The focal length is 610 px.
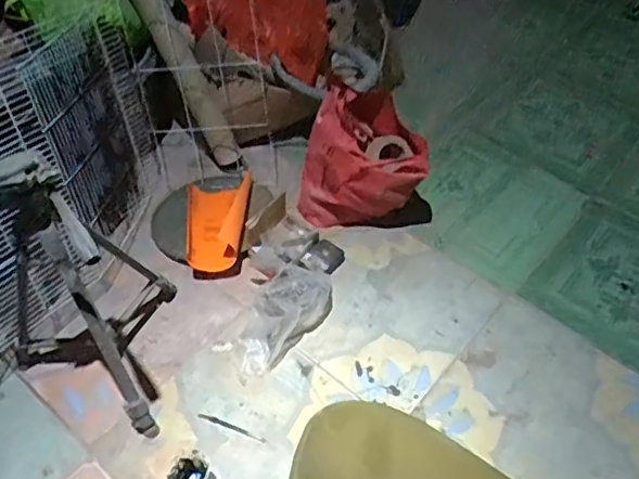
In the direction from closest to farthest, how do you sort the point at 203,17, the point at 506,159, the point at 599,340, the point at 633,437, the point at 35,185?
the point at 35,185
the point at 633,437
the point at 599,340
the point at 203,17
the point at 506,159

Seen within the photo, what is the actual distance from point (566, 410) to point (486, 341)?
0.625 feet

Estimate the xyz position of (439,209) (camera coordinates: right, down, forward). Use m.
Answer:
(0.283, -0.070, 1.433)

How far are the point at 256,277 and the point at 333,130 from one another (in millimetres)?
352

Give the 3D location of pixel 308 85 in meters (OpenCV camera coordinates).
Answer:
(-0.025, -0.358, 1.419)

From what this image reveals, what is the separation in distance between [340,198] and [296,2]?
0.488 metres

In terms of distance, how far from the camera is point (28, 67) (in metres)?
1.020

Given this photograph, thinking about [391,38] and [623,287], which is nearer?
[623,287]

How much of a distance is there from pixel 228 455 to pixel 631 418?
73.3cm

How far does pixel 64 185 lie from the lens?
1.122 m

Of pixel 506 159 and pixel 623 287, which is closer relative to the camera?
pixel 623 287

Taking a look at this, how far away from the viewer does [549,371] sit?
1.169 metres

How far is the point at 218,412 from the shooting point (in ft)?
3.728

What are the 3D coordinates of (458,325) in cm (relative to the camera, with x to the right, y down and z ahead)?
(28.2, 17.5, 123.7)

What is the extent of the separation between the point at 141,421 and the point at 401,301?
55.5cm

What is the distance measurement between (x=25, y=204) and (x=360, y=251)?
70.5 centimetres

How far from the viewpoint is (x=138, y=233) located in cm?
136.3

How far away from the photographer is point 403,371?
1.196m

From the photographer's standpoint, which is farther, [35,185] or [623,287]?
[623,287]

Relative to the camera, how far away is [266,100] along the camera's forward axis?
145.0 centimetres

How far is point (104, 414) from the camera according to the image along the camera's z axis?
3.698 ft

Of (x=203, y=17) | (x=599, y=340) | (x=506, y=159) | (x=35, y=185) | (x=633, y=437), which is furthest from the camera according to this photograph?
(x=506, y=159)

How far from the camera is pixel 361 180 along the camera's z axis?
4.343ft
